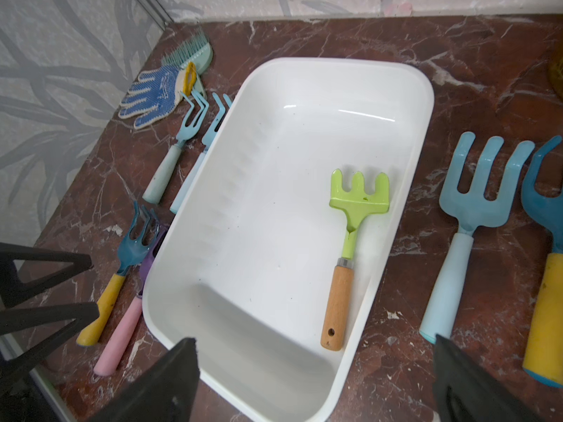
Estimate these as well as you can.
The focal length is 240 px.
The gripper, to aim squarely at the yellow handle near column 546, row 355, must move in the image down.
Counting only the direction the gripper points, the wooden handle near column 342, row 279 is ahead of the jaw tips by 0.14 metres.
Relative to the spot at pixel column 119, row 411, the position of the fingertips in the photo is higher.
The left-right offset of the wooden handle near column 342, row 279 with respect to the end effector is 0.03 metres right.
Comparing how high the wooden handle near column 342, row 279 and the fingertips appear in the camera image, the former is higher.
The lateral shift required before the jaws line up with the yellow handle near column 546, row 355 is 0.19 metres right.
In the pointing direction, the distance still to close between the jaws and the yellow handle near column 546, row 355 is 0.06 metres.
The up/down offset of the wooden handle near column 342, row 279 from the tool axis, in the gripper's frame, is 0.09 metres down.
